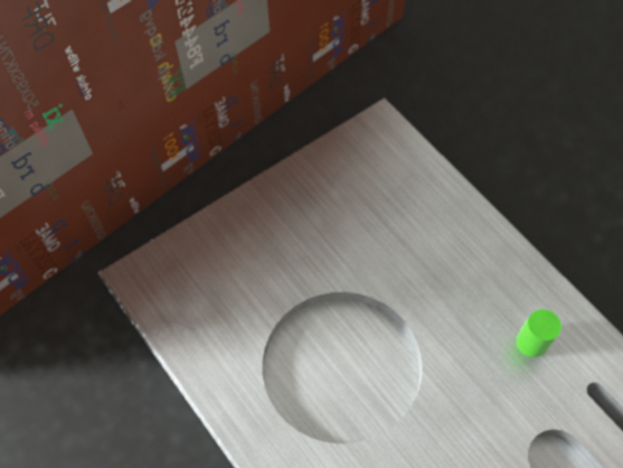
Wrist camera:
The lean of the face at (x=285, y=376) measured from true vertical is 90 deg.
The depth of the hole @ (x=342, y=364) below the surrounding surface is 0.2 inches.
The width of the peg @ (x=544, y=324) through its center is 0.3 inches.
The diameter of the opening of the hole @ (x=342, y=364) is 1.7 inches.
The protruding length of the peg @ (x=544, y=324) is 0.5 inches.
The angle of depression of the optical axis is 60 deg.
